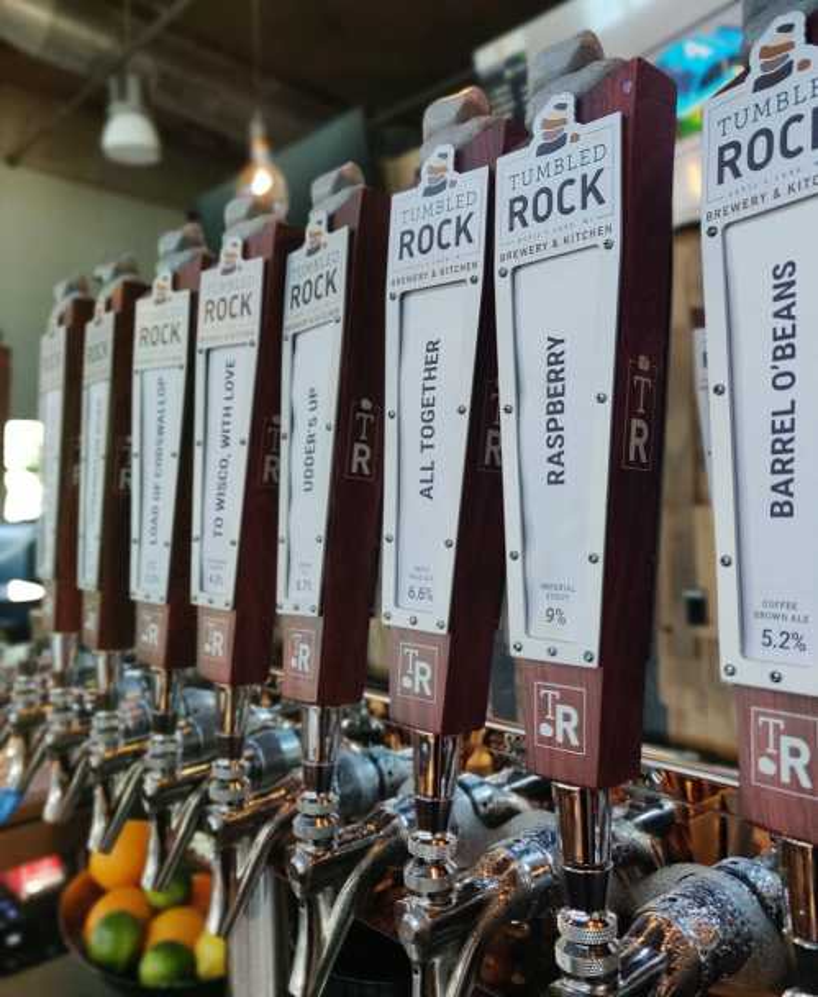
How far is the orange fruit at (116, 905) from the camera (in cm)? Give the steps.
Edge pixels: (82, 931), (151, 909)
Physical span ≈ 8.2 cm
Span in the image = √((151 − 82)² + (931 − 909)²) = 72 px
Focal length ≈ 920 px
Distance = focal length × physical span ÷ span in the image = 920 × 8.2 ÷ 72 = 104.8 cm
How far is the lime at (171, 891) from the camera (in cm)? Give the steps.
Edge pixels: (147, 901), (190, 880)
Physical span ≈ 5.6 cm
Span in the image = √((190 − 147)² + (901 − 880)²) = 48 px
Distance = focal length × physical span ÷ span in the image = 920 × 5.6 ÷ 48 = 107.3 cm
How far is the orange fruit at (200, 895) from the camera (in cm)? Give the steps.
Edge pixels: (204, 871), (202, 914)
Physical span ≈ 5.2 cm
Span in the image = √((204 − 202)² + (914 − 871)²) = 43 px
Distance = focal length × physical span ÷ span in the image = 920 × 5.2 ÷ 43 = 111.3 cm
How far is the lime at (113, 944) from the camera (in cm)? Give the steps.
Edge pixels: (116, 910), (116, 971)
Physical span ≈ 6.6 cm
Span in the image = 971 − 910 = 61 px
Distance = focal length × physical span ÷ span in the image = 920 × 6.6 ÷ 61 = 99.5 cm
